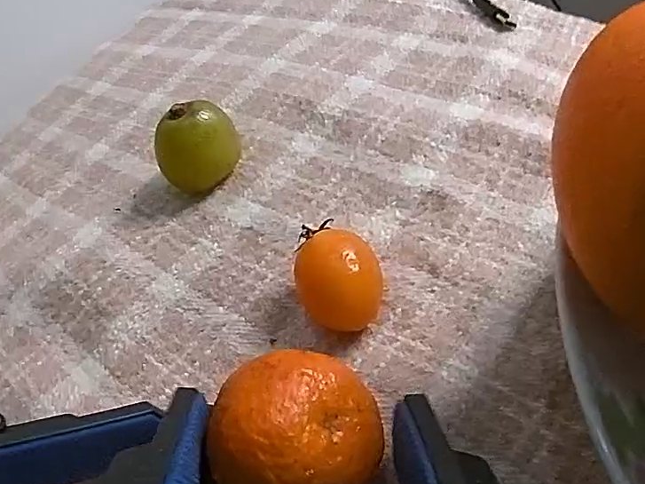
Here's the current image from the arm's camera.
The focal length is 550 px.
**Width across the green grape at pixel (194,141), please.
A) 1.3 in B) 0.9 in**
A)

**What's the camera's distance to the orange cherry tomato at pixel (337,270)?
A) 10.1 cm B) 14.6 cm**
B)

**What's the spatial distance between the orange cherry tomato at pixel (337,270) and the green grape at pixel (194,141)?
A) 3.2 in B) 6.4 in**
A)

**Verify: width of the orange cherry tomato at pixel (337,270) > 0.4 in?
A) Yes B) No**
A)

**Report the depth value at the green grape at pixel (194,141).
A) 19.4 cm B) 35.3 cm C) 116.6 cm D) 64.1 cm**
A)

